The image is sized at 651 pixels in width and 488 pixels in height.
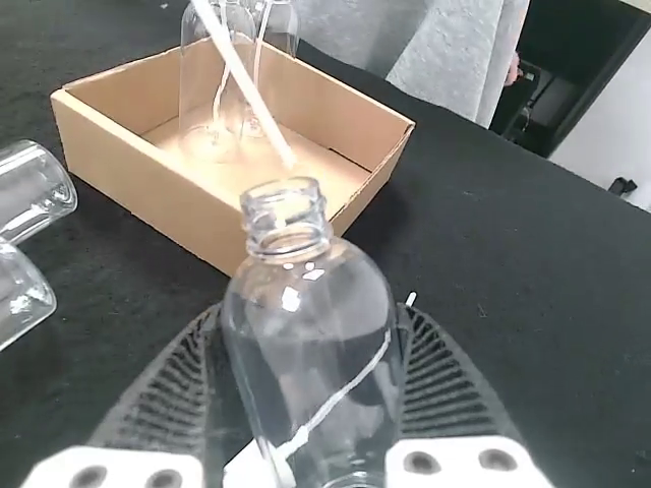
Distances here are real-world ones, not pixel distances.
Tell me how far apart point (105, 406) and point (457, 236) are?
22.0 centimetres

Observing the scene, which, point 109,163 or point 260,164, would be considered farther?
point 260,164

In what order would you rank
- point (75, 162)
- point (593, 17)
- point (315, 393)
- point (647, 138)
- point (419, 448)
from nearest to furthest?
point (419, 448)
point (315, 393)
point (75, 162)
point (593, 17)
point (647, 138)

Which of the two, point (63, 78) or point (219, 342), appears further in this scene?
point (63, 78)

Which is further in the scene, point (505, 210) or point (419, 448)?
point (505, 210)

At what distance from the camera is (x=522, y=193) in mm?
348

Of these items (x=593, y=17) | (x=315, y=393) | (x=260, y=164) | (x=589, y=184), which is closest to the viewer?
(x=315, y=393)

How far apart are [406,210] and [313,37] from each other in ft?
0.831

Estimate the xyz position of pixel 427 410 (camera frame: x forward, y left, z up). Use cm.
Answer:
(8.9, -2.1, -3.3)

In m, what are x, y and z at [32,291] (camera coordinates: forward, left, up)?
(0.193, 0.120, -0.021)

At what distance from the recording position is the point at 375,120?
0.981 ft

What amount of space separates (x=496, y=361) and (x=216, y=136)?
0.717ft

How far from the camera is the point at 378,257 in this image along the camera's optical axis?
0.274 meters

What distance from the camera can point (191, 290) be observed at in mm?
232

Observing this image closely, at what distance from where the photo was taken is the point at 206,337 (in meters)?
0.115

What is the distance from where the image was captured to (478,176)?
13.73 inches

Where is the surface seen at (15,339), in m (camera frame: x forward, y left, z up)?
(0.194, 0.127, -0.041)

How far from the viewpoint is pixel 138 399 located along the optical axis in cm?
9.2

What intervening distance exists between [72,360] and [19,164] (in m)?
0.095

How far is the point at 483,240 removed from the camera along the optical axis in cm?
30.4

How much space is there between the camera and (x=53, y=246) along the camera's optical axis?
0.230 meters

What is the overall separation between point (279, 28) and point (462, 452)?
27.6 centimetres

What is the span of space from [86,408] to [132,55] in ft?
0.863
